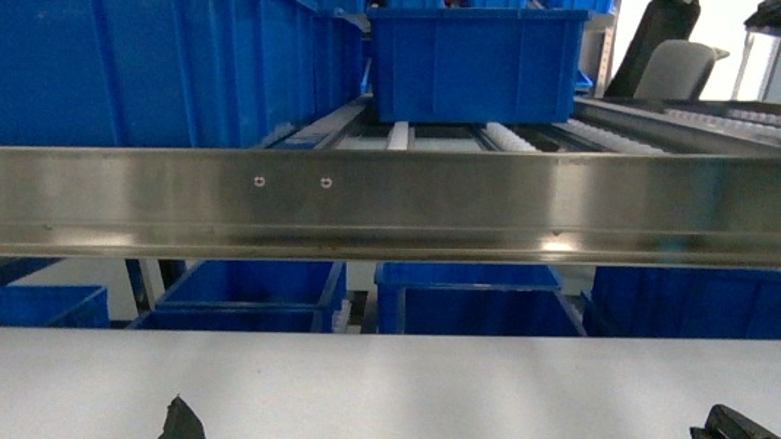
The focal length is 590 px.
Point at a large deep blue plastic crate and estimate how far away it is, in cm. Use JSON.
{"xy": [452, 66], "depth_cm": 92.5}
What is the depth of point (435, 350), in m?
0.578
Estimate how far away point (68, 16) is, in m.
0.475
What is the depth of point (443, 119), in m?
0.961
